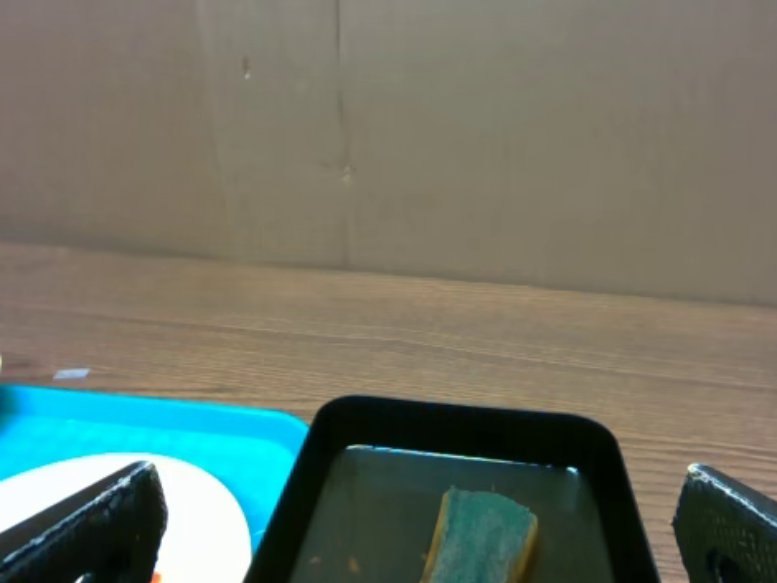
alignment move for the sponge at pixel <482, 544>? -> 1.3in right and 6.1in down
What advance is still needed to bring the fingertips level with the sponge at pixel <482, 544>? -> 4.7in
